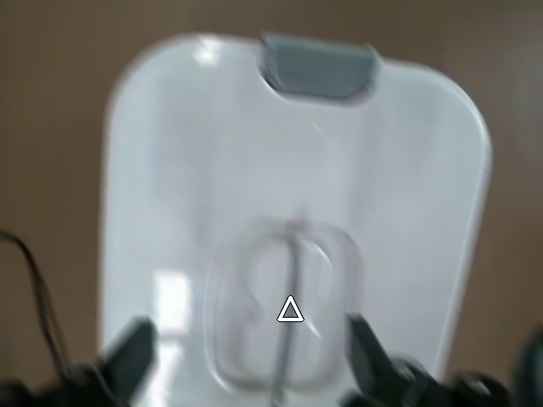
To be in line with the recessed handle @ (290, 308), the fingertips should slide 2.0 cm to the right.
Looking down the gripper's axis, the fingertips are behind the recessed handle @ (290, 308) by 5.7 cm.
